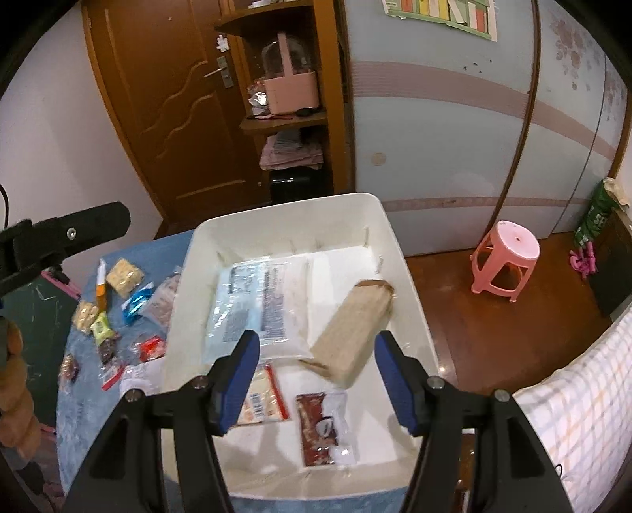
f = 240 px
- What distance separates the point at [260, 294] from the white bin at [284, 209]? (Unit: cm) Format: JSON
- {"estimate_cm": 11}
- Estimate the true distance between the point at [160, 238] and the point at [251, 274]. (Unit: cm) Format: JSON
- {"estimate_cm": 29}
- Can the camera see the beige cracker pack right now? Format: JSON
- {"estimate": true}
- Find the depth of the point at [193, 442]. (Unit: cm) Format: JSON
- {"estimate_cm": 5}
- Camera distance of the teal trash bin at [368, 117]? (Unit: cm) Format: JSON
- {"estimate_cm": null}
- Point to a pink stool, then give the depth in cm. Format: JSON
- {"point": [508, 257], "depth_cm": 77}
- The point at [436, 85] and the pale blue packet at [256, 300]: distance? (Unit: cm) Format: JSON
- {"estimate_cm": 77}
